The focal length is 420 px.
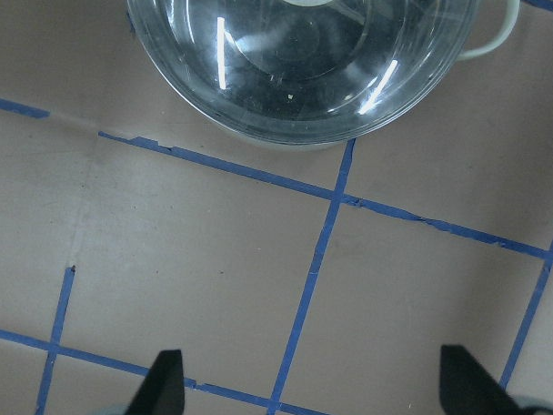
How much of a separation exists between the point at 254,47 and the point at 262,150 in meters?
0.098

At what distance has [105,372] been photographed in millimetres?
452

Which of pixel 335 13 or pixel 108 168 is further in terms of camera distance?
pixel 108 168

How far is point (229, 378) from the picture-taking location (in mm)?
454

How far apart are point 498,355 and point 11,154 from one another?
54.7 centimetres

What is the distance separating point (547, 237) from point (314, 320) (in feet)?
0.842

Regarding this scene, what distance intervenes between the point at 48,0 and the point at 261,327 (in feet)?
1.266

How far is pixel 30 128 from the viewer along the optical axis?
16.48 inches

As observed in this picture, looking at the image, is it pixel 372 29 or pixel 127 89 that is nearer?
pixel 372 29

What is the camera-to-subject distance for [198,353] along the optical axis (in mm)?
450

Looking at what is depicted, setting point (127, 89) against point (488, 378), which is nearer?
point (488, 378)

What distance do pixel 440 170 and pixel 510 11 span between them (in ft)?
0.549

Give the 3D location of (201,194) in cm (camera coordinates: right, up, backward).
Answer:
(-7.6, 1.3, -42.8)

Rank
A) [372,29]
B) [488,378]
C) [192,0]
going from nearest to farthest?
[488,378]
[192,0]
[372,29]

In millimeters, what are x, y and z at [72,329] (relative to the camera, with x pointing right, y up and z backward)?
(-215, -129, -446)

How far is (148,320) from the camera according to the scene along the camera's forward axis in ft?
1.460

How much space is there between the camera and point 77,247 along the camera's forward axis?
434 millimetres

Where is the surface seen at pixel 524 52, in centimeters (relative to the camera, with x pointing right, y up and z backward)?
(24.4, 15.3, -41.2)

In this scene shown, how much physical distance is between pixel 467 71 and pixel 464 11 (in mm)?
141

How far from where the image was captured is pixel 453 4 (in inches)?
11.50

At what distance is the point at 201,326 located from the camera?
0.446m

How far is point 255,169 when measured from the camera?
0.426 metres

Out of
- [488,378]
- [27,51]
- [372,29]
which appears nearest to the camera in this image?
[488,378]
